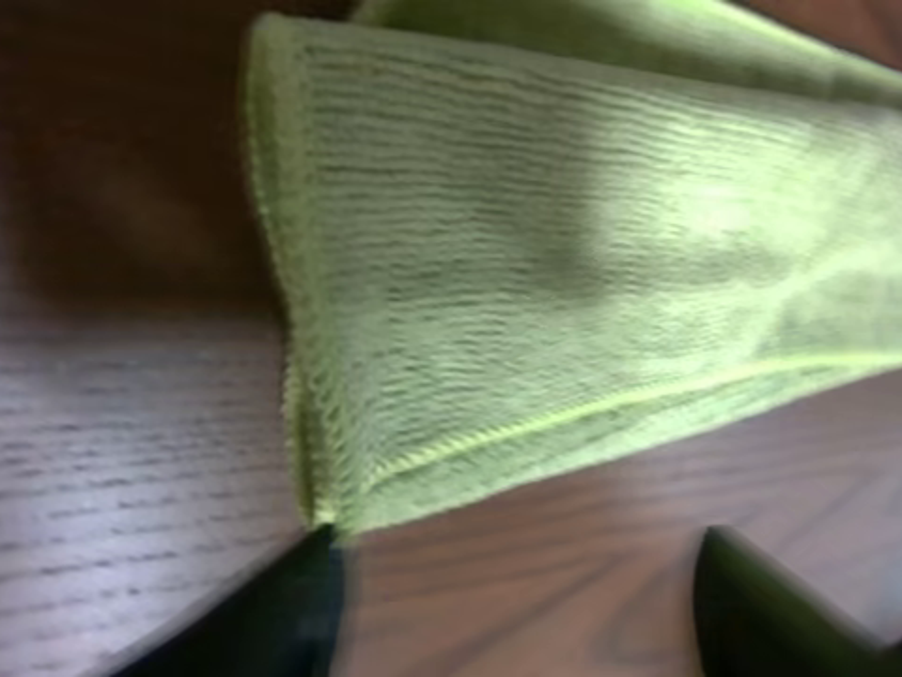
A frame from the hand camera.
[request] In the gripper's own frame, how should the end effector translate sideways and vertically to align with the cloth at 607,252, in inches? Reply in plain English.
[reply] Go 0.9 in right and 1.1 in up.
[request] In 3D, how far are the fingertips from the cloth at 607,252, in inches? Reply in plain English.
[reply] Around 3.0 in, I'd say.
